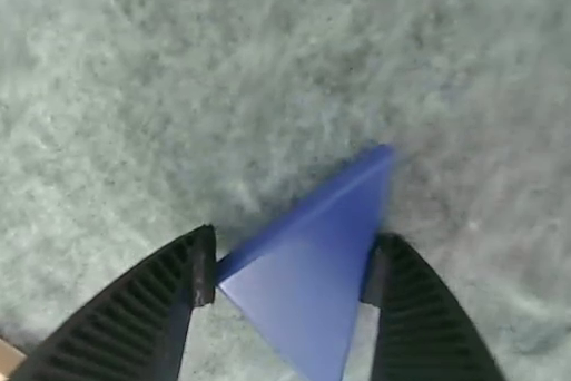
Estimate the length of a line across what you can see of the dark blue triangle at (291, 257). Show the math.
True size ~ 3.4 cm
Opposite edges: (241, 245), (364, 274)
Apparent size = sqrt((364 - 241)**2 + (274 - 245)**2) = 126 px
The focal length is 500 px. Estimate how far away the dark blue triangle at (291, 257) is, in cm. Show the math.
Distance = focal length * true size / apparent size = 500 * 3.4 / 126 = 13.5 cm
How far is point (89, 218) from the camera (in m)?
0.144
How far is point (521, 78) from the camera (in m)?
0.119
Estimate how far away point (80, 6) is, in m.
0.125
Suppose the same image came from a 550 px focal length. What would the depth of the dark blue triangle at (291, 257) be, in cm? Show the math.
Distance = focal length * true size / apparent size = 550 * 3.4 / 126 = 14.8 cm
